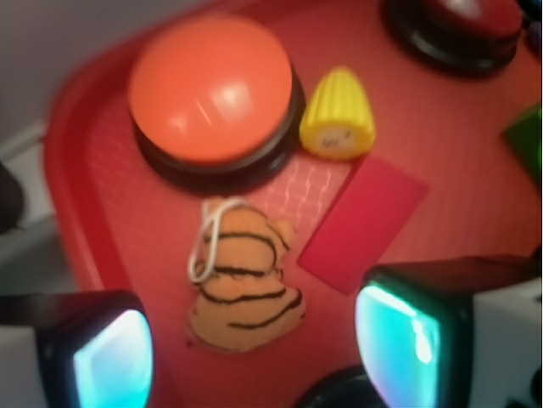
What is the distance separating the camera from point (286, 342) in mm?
129

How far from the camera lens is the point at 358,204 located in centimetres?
12.2

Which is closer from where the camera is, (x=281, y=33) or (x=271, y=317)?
(x=271, y=317)

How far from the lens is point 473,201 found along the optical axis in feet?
0.443

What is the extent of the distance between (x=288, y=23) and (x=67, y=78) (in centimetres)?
12.6

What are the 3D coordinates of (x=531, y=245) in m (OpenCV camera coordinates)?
(0.142, 0.019, 0.130)

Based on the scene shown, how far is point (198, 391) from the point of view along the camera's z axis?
0.417 feet

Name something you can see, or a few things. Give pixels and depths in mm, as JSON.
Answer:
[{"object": "orange button", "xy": [212, 90], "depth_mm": 111}, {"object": "little orange tiger", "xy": [247, 284], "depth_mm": 106}, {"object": "red button", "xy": [463, 25], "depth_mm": 123}, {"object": "yellow smiley toy", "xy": [338, 114], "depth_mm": 114}, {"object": "red wedge block", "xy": [366, 223], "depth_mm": 122}]

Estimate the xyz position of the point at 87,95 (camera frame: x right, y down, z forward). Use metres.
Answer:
(-0.090, -0.059, 0.142)

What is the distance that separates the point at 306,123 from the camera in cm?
12.1

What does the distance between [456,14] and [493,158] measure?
75mm

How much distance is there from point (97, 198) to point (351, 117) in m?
0.128

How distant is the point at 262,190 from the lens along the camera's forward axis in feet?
0.453

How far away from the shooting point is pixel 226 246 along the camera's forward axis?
109 millimetres

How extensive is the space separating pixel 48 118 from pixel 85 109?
19 mm

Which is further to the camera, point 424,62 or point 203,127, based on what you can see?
point 424,62

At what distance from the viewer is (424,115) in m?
0.143
